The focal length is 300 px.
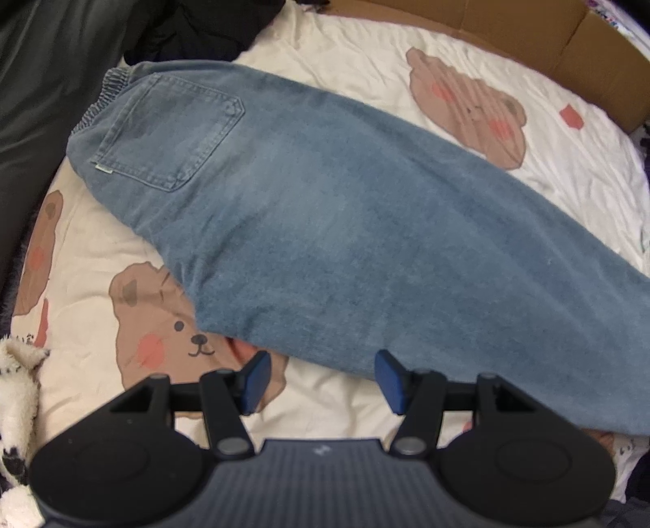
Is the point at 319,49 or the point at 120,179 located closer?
the point at 120,179

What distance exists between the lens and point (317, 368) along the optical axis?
0.258 m

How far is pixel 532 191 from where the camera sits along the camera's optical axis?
279 mm

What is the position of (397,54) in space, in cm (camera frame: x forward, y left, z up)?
(33.9, -10.7, 34.2)

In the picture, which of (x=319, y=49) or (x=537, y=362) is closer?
(x=537, y=362)

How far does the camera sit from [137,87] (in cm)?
27.7

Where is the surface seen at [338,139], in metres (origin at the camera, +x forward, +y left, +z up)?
(0.296, -0.015, 0.157)

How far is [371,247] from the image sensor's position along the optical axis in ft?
0.886

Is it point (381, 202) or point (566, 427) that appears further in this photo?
point (381, 202)

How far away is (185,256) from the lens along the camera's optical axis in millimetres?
244

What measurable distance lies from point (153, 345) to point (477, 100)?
49.9 centimetres

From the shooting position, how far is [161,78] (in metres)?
0.281

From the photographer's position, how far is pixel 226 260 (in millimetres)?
254

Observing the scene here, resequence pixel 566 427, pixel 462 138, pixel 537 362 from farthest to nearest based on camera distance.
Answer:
pixel 462 138
pixel 537 362
pixel 566 427

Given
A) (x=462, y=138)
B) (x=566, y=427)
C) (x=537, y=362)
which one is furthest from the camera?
(x=462, y=138)

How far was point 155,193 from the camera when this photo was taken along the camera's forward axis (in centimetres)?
27.3

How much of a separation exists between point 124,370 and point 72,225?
0.222 metres

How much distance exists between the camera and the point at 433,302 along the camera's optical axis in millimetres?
259

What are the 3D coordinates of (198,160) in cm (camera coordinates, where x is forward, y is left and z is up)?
(28.3, 13.4, 13.4)

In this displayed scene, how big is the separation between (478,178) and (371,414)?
0.870 ft

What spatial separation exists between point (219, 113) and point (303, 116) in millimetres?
99

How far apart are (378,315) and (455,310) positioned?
73 mm

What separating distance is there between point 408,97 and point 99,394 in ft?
1.695
